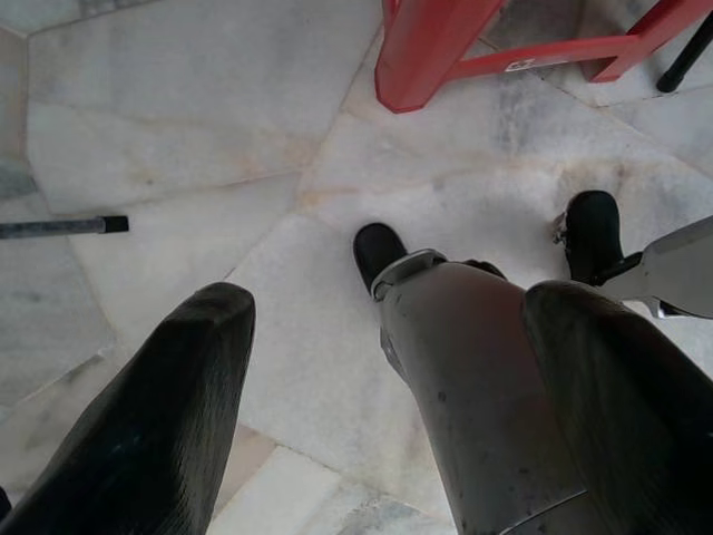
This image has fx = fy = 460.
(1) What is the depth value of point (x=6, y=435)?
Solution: 64.4 cm
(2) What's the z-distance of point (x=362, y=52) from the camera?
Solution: 58.9 cm
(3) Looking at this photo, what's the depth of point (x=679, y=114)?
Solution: 61.5 cm
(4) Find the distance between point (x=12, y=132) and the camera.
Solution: 59.2 cm
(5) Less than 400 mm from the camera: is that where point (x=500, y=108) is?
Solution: no
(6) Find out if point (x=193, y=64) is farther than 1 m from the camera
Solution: no
